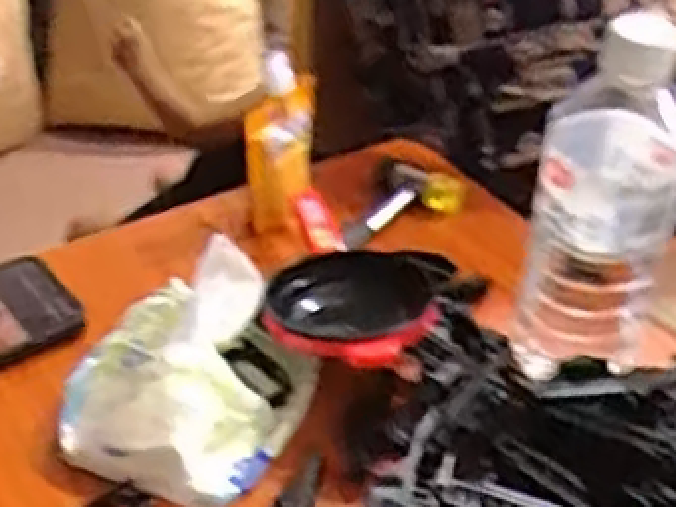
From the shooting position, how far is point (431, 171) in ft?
2.550

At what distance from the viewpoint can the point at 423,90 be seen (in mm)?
994

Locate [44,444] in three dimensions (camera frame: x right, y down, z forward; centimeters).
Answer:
(-15.5, 10.1, 58.3)

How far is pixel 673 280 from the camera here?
28.17 inches

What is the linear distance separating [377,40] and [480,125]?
4.93 inches

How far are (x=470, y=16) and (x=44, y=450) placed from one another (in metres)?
0.549

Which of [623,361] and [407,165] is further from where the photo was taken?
[407,165]

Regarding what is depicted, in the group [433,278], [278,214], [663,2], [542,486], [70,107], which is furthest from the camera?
[70,107]

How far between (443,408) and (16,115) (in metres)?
1.707

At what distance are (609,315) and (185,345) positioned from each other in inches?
8.84

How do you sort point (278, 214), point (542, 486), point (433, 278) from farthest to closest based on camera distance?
point (278, 214)
point (433, 278)
point (542, 486)

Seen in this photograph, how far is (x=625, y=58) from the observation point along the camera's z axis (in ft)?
1.701

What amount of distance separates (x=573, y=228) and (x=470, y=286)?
0.520ft

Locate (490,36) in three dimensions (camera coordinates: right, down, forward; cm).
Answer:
(12.8, -18.1, 94.3)

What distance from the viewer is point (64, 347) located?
640 millimetres

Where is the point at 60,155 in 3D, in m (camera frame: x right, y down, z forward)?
(-0.551, -0.194, 2.219)

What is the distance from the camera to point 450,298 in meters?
0.681

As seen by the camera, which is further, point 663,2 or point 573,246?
point 663,2

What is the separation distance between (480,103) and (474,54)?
0.041m

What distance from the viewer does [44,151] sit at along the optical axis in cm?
218.4

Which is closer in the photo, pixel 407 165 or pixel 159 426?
pixel 159 426

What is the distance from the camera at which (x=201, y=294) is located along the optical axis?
0.577 meters

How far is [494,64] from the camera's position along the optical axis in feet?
3.019
